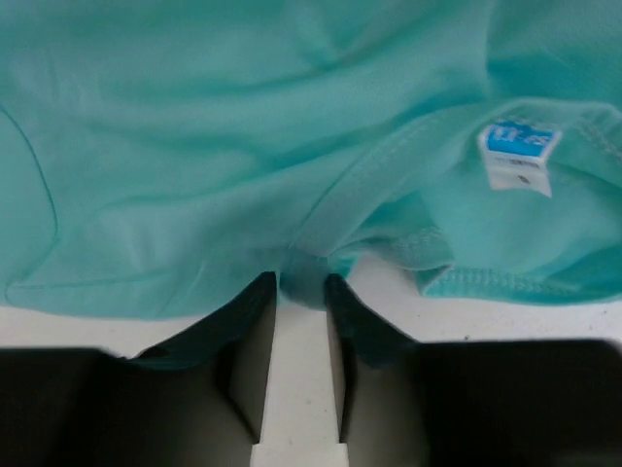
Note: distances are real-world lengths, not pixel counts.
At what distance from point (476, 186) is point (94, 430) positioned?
0.510 ft

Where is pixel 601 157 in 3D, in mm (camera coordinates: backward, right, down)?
(-130, 99, -28)

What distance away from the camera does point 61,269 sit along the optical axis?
15.4 centimetres

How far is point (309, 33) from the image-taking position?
12.2 centimetres

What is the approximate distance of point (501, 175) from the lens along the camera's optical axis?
0.123m

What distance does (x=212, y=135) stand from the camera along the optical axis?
141 mm

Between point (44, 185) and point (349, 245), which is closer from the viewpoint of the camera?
point (349, 245)

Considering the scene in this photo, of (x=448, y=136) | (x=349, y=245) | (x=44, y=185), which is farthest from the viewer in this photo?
(x=44, y=185)

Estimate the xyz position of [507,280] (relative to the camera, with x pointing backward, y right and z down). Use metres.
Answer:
(-0.166, 0.085, 0.018)

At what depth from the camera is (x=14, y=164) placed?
0.551 feet

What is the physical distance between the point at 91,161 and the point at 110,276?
0.168 ft

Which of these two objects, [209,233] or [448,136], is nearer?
[448,136]

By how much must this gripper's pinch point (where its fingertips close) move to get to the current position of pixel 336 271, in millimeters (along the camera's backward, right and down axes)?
(-15, 16, -2)

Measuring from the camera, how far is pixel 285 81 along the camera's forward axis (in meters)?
0.128

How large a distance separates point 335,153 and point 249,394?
73mm

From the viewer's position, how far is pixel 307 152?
5.24 inches

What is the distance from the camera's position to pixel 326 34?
0.122 m

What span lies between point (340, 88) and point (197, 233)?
2.84 inches

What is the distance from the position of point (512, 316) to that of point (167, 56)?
0.591ft

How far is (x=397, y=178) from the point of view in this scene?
11.5 cm

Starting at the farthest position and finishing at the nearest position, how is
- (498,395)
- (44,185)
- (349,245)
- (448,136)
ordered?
(44,185), (349,245), (448,136), (498,395)

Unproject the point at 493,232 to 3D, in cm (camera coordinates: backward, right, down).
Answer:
(-16.1, 7.6, -0.3)

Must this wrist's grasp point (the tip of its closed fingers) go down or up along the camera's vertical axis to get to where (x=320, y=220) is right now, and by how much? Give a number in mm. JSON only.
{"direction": "up", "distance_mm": 22}

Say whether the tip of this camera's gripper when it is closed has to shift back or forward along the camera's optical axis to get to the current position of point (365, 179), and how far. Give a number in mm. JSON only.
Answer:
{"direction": "back", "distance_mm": 34}

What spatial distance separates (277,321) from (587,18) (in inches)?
6.47

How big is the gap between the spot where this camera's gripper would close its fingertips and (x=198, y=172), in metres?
0.058
